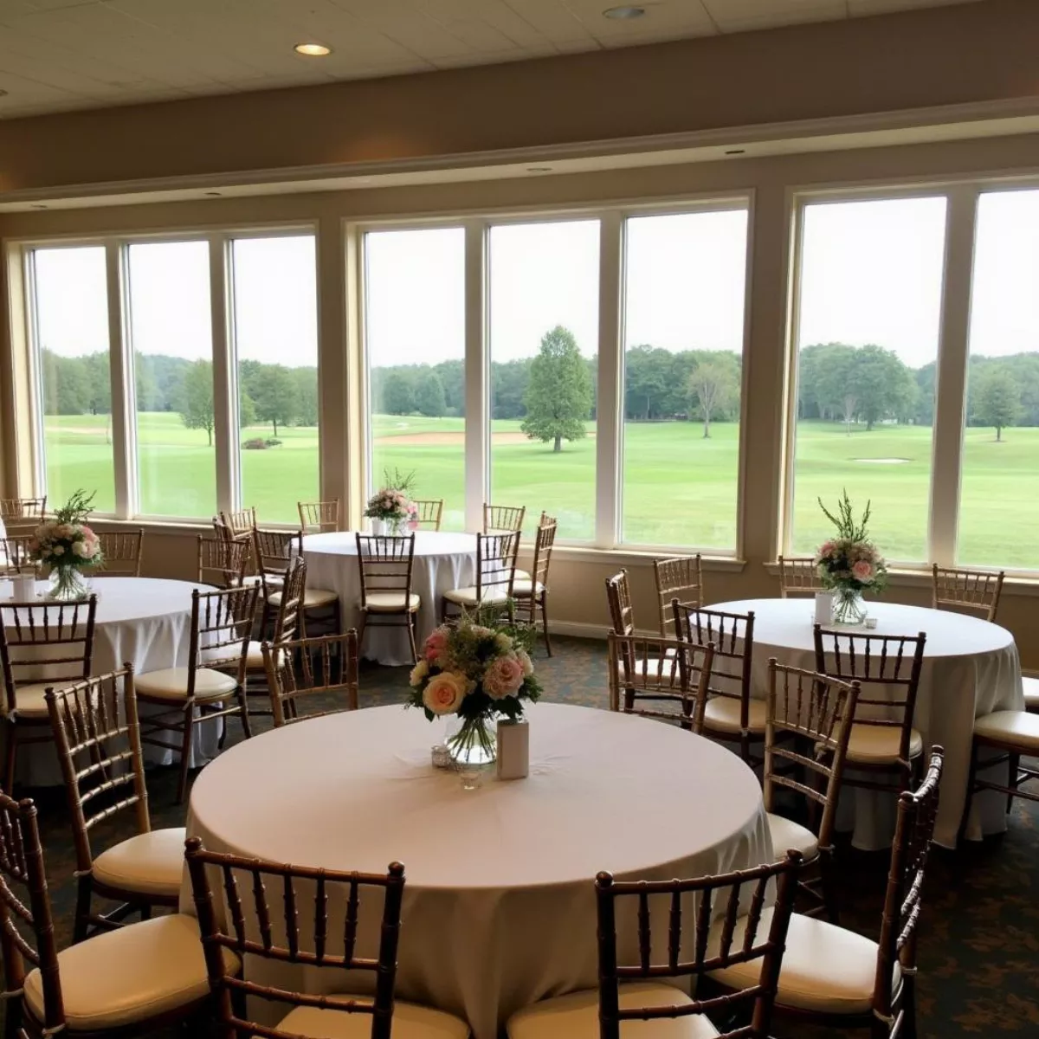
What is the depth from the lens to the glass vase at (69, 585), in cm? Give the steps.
Edge pixels: (46, 594), (91, 594)
Real size parallel to the image plane ~ 23.2 cm
Size in pixels = 91 - 46 = 45 px
Focal length ~ 980 px
Distance = focal length * real size / size in pixels = 980 * 23.2 / 45 = 505.2 cm
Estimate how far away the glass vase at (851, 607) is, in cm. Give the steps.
Edge pixels: (850, 589), (850, 625)
Real size parallel to the image plane ~ 17.7 cm
Size in pixels = 625 - 589 = 36 px
Distance = focal length * real size / size in pixels = 980 * 17.7 / 36 = 481.8 cm
